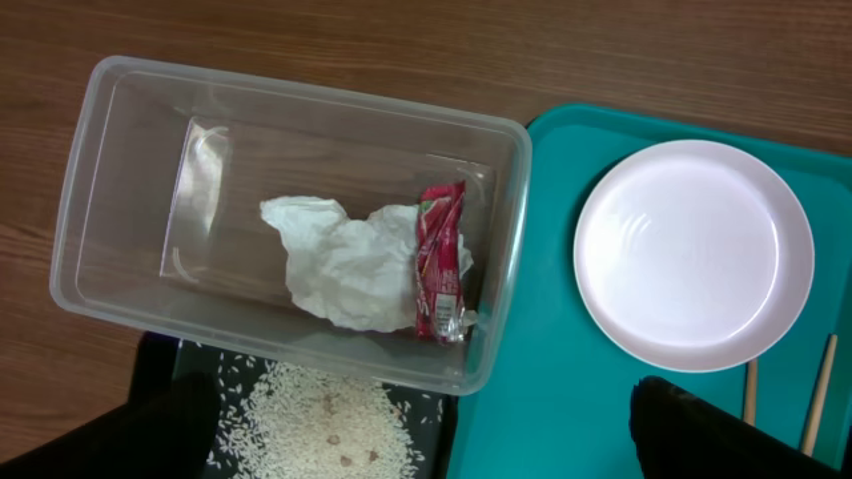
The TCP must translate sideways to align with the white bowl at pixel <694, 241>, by 0.226 m to the right.
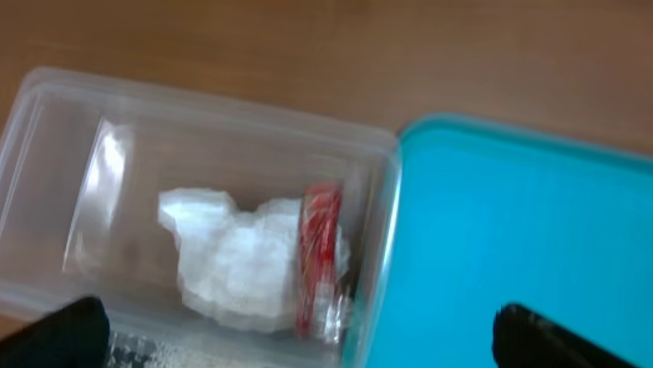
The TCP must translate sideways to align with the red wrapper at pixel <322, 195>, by 0.018 m to the right.
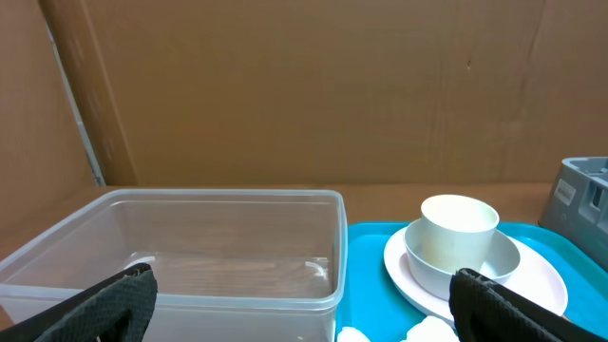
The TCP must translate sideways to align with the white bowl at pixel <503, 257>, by 0.225 m to the right.
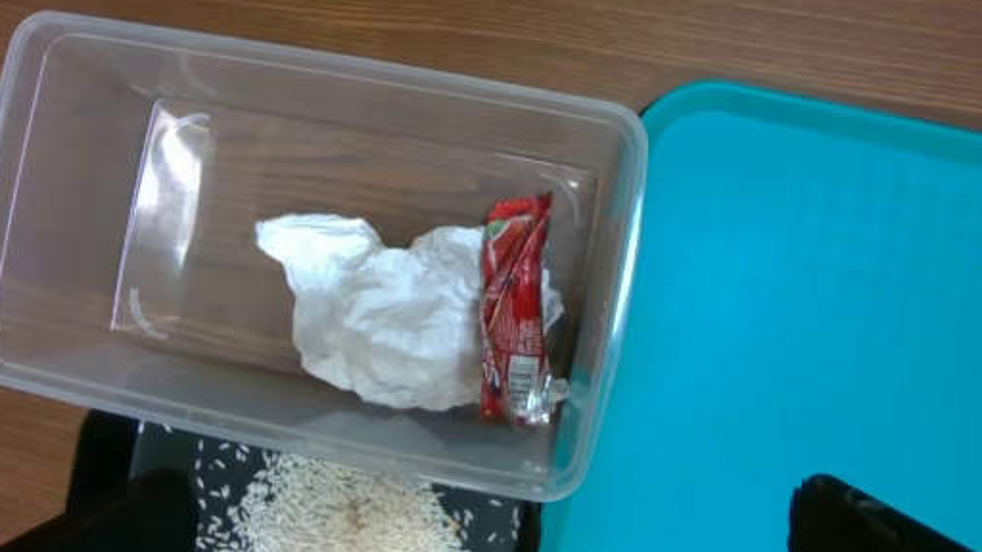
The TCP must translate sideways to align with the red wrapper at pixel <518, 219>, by 0.012 m to the right.
